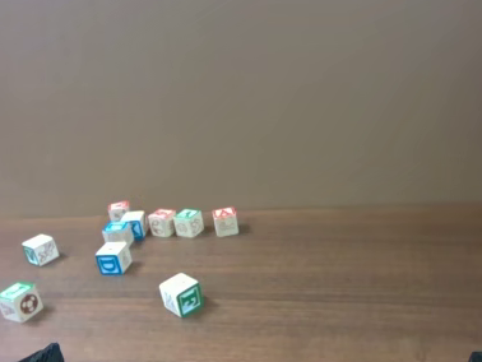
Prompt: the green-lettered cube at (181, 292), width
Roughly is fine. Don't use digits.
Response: four centimetres

